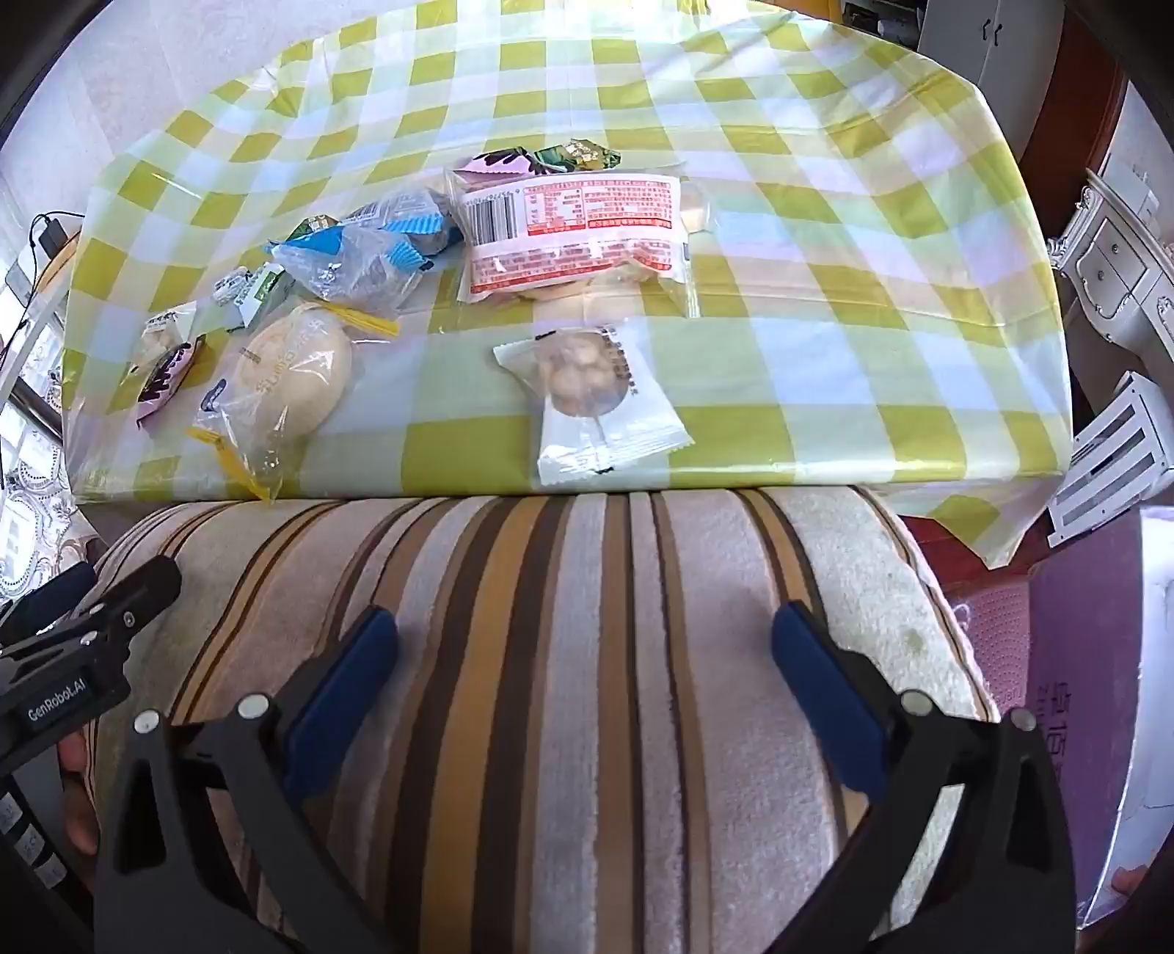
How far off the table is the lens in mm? Approximately 163 millimetres
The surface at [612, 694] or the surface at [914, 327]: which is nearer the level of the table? The surface at [914, 327]
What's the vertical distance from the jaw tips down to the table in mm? Approximately 30 millimetres
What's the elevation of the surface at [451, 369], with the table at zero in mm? Approximately 0 millimetres
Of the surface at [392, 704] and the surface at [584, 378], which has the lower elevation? The surface at [584, 378]
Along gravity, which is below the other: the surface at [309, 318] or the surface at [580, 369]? The surface at [580, 369]
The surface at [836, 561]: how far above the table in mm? Approximately 36 millimetres
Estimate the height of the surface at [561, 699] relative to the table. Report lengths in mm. Approximately 59 millimetres
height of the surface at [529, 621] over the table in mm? Approximately 48 millimetres
